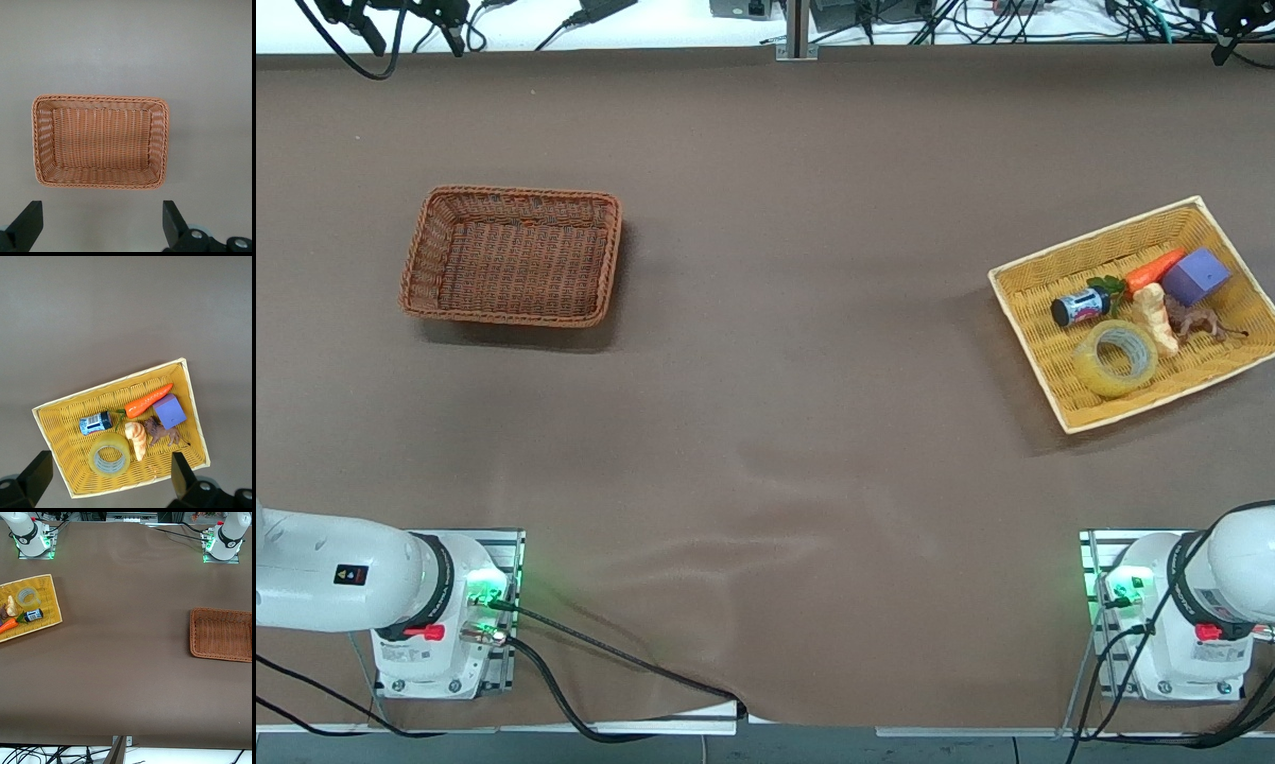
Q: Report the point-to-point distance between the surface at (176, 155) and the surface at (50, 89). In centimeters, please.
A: About 39.4 cm apart.
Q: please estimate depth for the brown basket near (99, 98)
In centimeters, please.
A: Somewhere near 50.0 cm.
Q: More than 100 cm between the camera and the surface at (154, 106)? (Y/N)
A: N
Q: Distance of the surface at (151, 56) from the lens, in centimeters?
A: Close to 54.2 cm.
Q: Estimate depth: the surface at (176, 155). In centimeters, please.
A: About 58.8 cm.
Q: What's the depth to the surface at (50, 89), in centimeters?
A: That's 53.9 cm.
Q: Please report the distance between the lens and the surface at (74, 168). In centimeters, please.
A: Maybe 57.9 cm.
